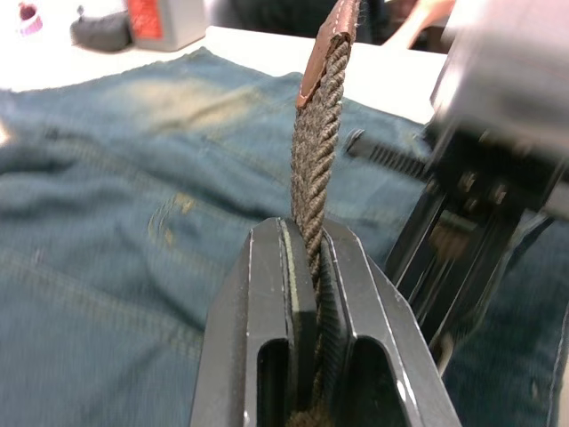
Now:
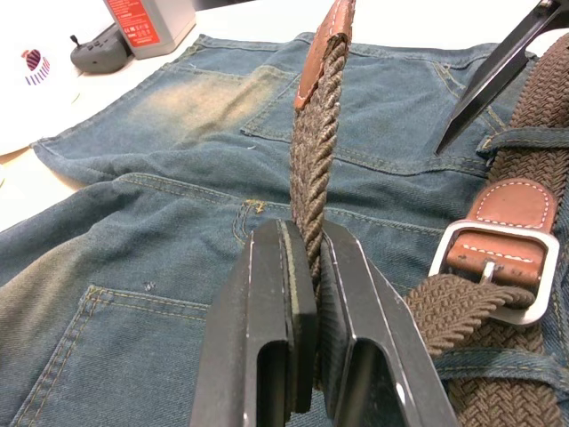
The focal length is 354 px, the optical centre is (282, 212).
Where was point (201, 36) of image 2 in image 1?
[202, 48]
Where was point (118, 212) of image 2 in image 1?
[41, 174]
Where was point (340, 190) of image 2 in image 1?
[271, 212]
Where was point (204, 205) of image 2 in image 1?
[133, 189]
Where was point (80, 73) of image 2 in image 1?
[75, 43]
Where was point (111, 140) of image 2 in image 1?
[73, 109]
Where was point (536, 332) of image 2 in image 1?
hidden
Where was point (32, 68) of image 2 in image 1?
[22, 20]
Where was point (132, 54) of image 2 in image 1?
[132, 42]
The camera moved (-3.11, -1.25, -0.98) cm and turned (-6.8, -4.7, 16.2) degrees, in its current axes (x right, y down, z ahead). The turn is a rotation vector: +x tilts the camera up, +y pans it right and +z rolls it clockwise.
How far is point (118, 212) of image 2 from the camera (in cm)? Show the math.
In image 1: (41, 174)
Lens distortion: small
Without the rotation = (41, 174) rotated by (6.8, 4.7, -16.2) degrees = (73, 197)
Parallax in x = 73 − 118 = -45 px
Pixels from centre = 73 − 282 = -209 px
Depth = (focal length × move right − pixels from centre × move ahead) / parallax = (354 × (-3.11) − (-209) × (-0.98)) / (-45) = (-1100.94 − 204.82) / (-45) = -1305.76 / (-45) = 29.0 cm
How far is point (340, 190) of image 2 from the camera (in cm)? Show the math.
In image 1: (271, 212)
Lens distortion: small
Without the rotation = (271, 212) rotated by (6.8, 4.7, -16.2) degrees = (294, 169)
Parallax in x = 294 − 340 = -46 px
Pixels from centre = 294 − 282 = 12 px
Depth = (focal length × move right − pixels from centre × move ahead) / parallax = (354 × (-3.11) − 12 × (-0.98)) / (-46) = (-1100.94 − (-11.76)) / (-46) = -1089.18 / (-46) = 23.7 cm
